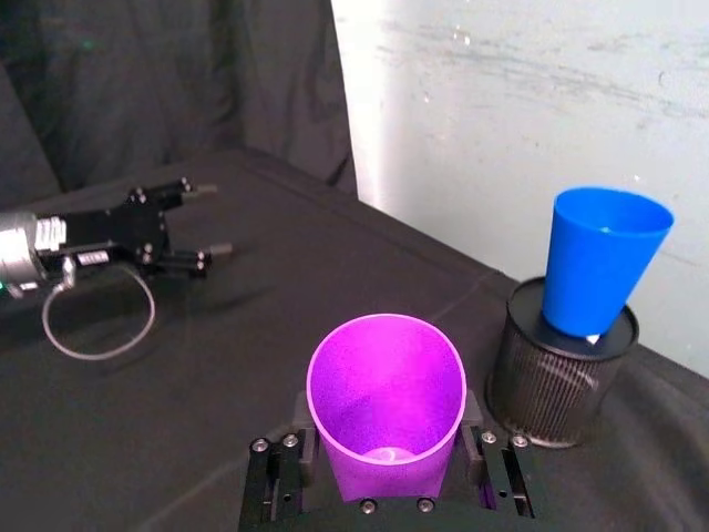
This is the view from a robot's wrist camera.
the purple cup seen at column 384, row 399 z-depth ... 17.8 centimeters
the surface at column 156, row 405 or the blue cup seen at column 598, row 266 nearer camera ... The blue cup seen at column 598, row 266
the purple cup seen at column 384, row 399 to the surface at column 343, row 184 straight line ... 82.1 centimeters
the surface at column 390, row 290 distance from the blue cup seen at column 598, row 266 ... 25.7 centimeters
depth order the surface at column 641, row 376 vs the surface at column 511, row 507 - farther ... The surface at column 641, row 376
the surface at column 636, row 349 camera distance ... 39.8 centimeters
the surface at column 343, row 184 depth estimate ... 96.4 centimeters
